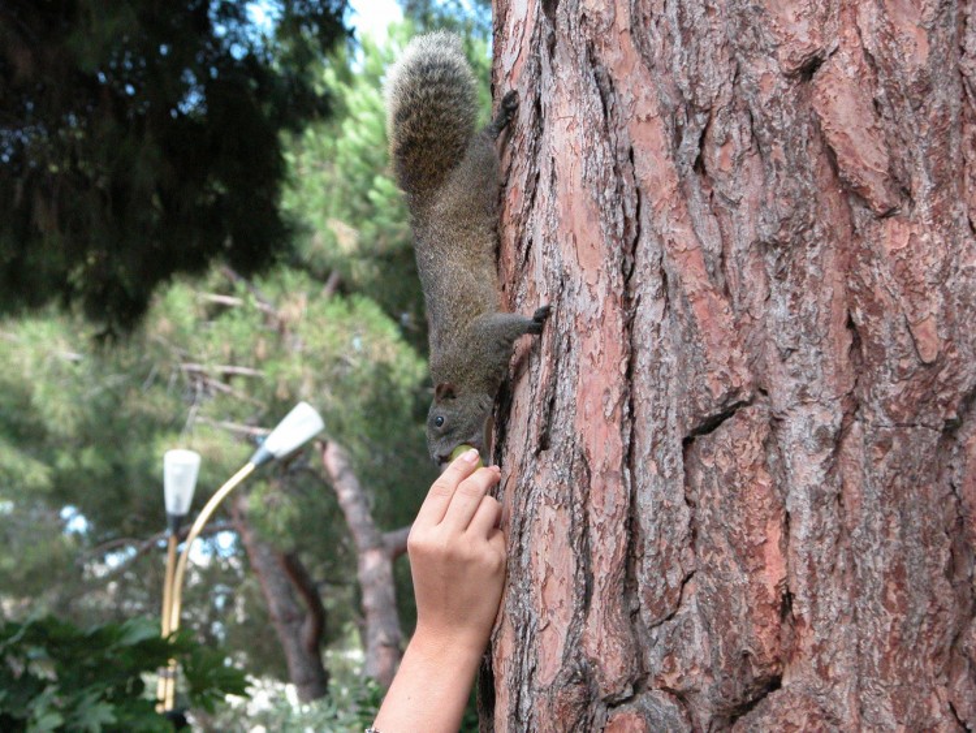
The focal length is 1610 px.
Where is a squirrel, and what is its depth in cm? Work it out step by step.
Position in the image: (456, 235)
Opposite edges: (432, 35), (483, 453)
Size in pixels = √((483 − 432)² + (453 − 35)²) = 421 px
Physical size ≈ 36.0 cm
Depth = focal length × physical size / size in pixels = 1610 × 36.0 / 421 = 137.7 cm
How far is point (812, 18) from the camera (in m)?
0.895
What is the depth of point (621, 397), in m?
0.939
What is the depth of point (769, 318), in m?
0.895
